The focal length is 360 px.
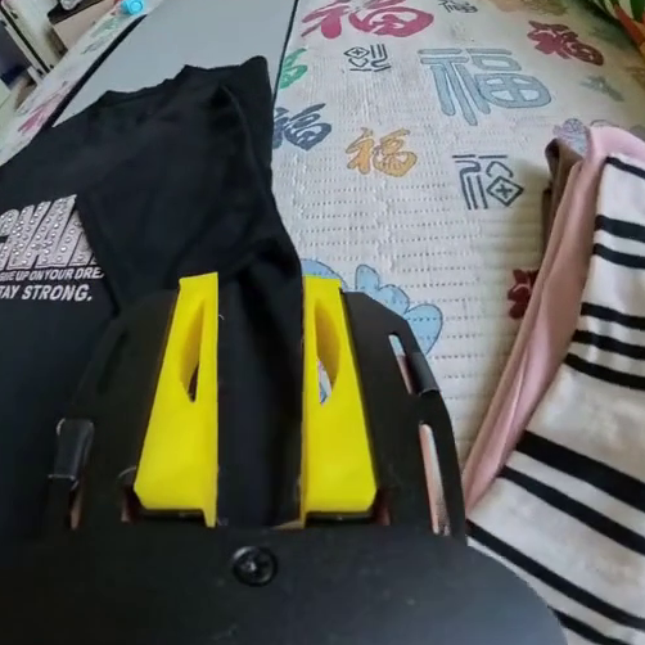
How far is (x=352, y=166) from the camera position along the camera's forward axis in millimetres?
293

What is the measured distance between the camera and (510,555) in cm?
15.3

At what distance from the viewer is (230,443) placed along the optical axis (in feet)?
0.700

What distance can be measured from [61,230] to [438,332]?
14.72 inches

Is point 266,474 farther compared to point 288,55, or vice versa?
point 288,55

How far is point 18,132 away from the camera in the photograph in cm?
49.9

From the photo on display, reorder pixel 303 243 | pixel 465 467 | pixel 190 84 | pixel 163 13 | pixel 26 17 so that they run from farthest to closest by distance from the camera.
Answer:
pixel 26 17 > pixel 163 13 > pixel 190 84 > pixel 303 243 > pixel 465 467

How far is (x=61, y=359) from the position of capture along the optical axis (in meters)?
0.249

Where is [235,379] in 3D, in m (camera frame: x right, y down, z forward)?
(-0.055, 0.037, 0.227)

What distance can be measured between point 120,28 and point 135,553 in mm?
1096

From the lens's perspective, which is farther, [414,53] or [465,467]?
[414,53]

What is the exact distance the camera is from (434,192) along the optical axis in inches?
10.80

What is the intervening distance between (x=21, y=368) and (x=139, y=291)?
143 millimetres

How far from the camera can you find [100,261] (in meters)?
0.277

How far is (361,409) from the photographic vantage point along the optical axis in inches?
3.11

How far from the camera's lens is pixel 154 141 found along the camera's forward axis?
0.337 metres

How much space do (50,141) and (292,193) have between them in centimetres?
42.1

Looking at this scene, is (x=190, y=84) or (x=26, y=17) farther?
(x=26, y=17)

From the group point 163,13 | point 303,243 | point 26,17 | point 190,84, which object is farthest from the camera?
point 26,17

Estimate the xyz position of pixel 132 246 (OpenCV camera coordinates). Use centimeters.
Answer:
(-16.4, -6.6, 28.1)

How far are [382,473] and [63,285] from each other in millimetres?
333

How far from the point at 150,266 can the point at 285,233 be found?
0.381ft

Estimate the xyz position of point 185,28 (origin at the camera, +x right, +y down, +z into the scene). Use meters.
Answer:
(-0.236, -0.554, 0.505)
